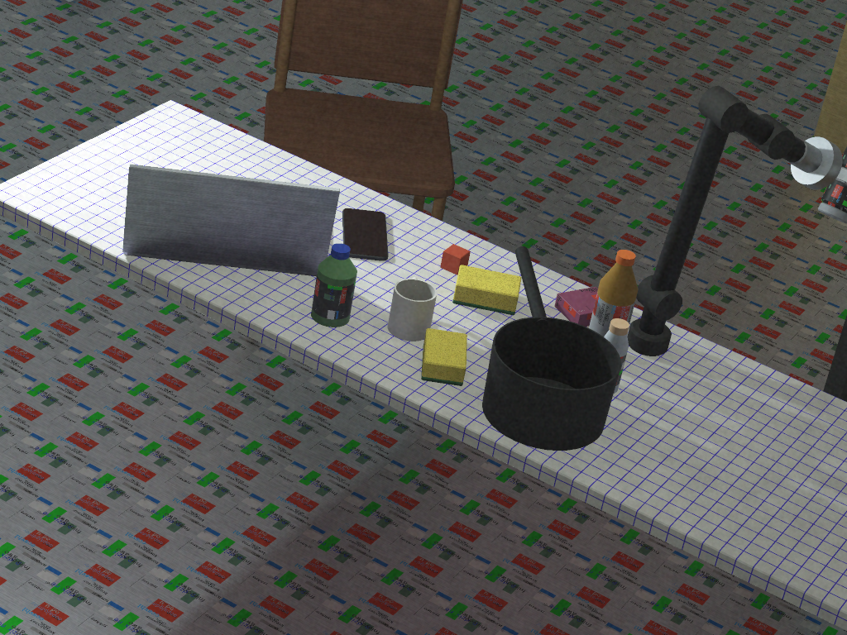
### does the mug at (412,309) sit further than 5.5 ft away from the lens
yes

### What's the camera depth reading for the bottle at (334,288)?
11.0 ft

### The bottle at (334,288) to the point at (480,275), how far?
1.0 ft

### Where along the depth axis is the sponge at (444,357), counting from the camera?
10.8 ft

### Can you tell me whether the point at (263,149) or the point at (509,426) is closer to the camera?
the point at (509,426)

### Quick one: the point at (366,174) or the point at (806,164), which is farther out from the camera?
the point at (366,174)

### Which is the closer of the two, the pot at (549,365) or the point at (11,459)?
the pot at (549,365)

